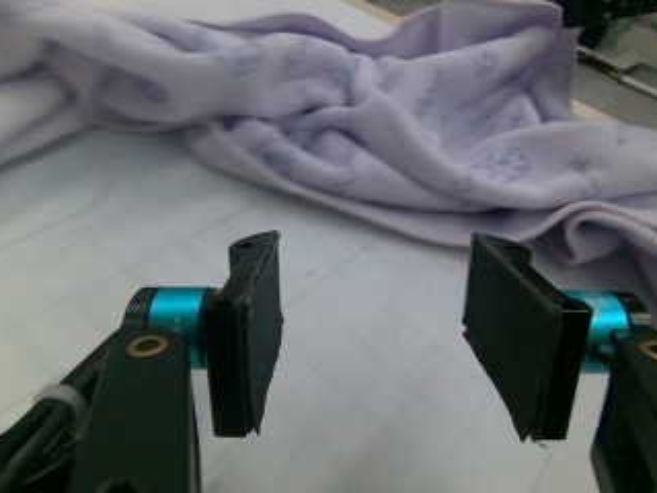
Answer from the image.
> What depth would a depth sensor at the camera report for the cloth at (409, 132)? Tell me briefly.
Seen from the camera, the cloth at (409, 132) lies at a depth of 199 mm.
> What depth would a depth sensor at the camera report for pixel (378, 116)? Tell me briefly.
Seen from the camera, pixel (378, 116) lies at a depth of 202 mm.
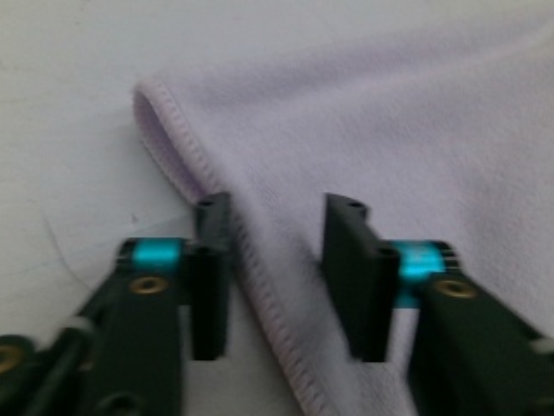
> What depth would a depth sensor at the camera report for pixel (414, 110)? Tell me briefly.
Seen from the camera, pixel (414, 110) lies at a depth of 169 mm.
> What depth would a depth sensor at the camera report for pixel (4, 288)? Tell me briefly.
Seen from the camera, pixel (4, 288) lies at a depth of 88 mm.
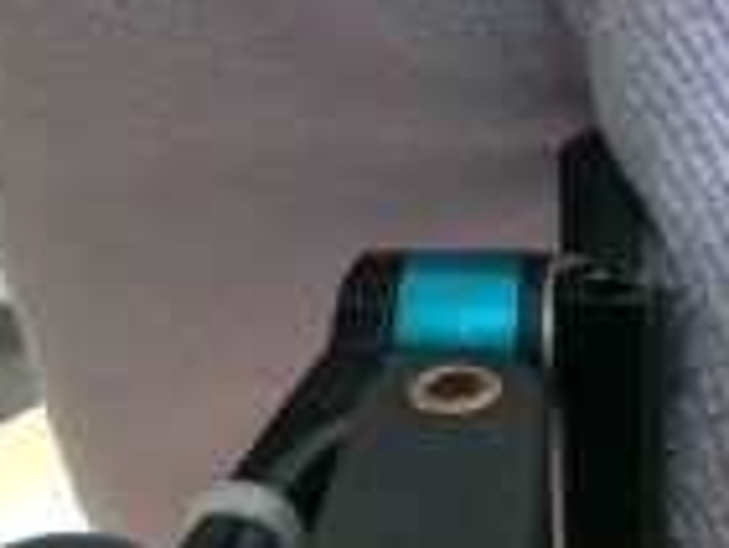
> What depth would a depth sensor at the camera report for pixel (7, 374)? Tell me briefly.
Seen from the camera, pixel (7, 374) lies at a depth of 1773 mm.
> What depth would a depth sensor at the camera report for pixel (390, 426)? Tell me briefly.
Seen from the camera, pixel (390, 426) lies at a depth of 70 mm.
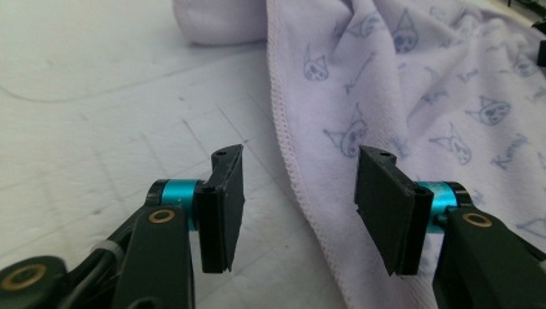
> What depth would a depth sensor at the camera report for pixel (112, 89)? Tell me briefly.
Seen from the camera, pixel (112, 89) lies at a depth of 136 mm.
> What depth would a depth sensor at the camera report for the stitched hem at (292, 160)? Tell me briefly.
Seen from the camera, the stitched hem at (292, 160) lies at a depth of 105 mm.
